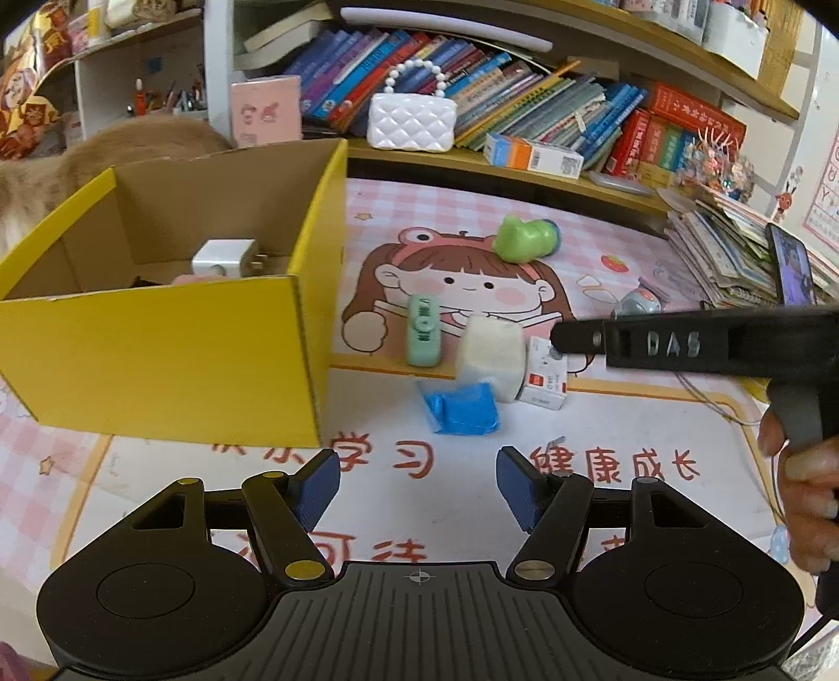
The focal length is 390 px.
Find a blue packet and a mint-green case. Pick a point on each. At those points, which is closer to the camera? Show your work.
Blue packet: pixel (462, 409), depth ~ 22.4 cm
Mint-green case: pixel (423, 330), depth ~ 27.4 cm
Comparison: 22.4 < 27.4
Closer: blue packet
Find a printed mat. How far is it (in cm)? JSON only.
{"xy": [603, 419], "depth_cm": 25.6}
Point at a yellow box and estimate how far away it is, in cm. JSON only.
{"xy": [158, 346], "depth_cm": 14.4}
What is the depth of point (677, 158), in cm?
54.9
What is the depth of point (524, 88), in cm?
47.5
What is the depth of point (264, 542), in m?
0.066
